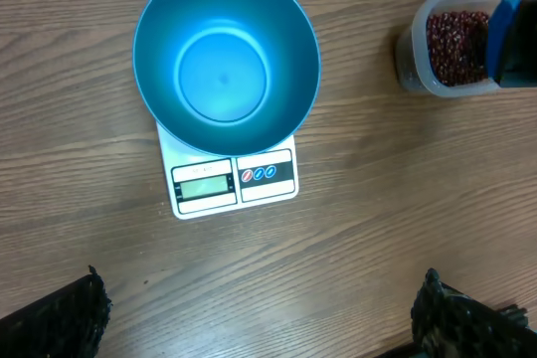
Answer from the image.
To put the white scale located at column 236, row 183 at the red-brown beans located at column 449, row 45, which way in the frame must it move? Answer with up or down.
up

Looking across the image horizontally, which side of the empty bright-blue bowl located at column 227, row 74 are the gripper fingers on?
right

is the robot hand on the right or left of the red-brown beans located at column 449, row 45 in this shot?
left

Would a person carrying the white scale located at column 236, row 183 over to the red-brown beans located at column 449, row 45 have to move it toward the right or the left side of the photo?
right

